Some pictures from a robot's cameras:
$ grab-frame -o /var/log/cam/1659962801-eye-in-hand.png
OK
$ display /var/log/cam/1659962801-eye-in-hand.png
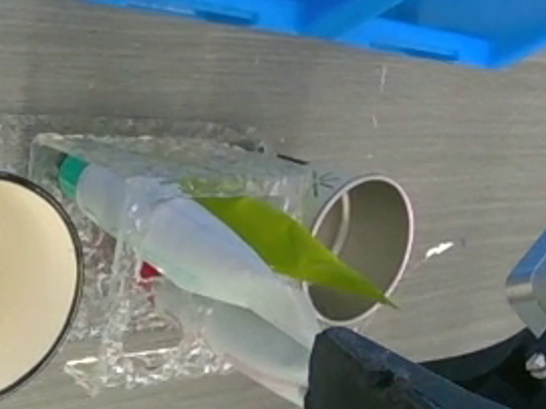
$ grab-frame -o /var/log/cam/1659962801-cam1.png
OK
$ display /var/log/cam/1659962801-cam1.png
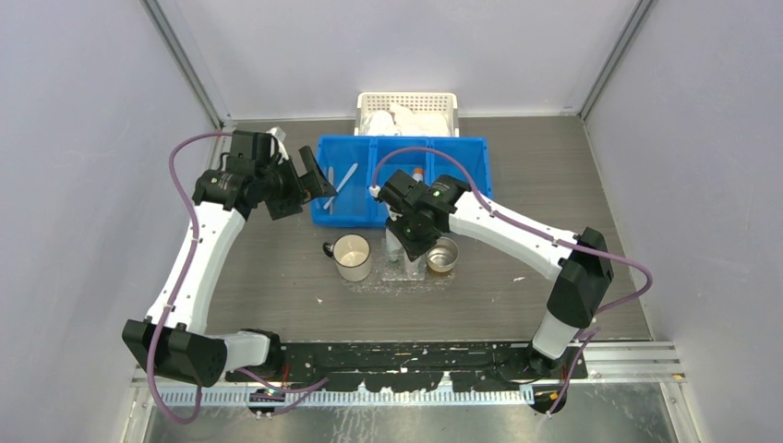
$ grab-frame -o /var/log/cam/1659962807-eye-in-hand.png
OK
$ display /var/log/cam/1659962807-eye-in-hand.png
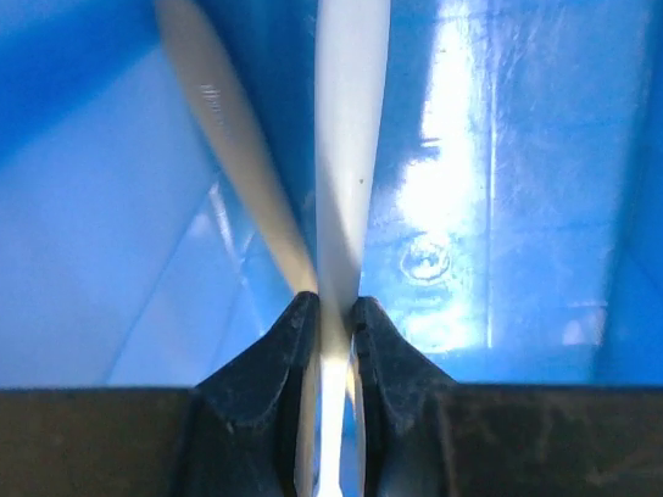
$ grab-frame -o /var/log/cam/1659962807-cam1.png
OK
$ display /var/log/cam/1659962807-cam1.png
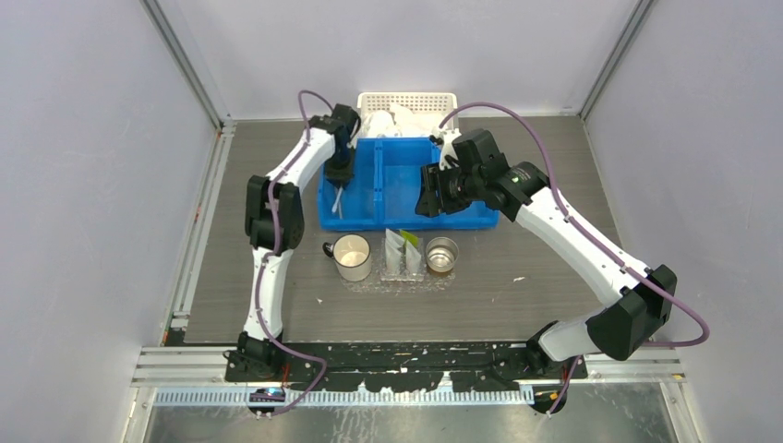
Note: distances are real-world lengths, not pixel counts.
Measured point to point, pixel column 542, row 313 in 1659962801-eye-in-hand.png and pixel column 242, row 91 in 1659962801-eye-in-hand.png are 28.8cm apart.
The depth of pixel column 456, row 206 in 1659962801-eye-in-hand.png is 65.3cm.
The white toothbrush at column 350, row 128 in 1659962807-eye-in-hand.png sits 12.3cm from the camera.
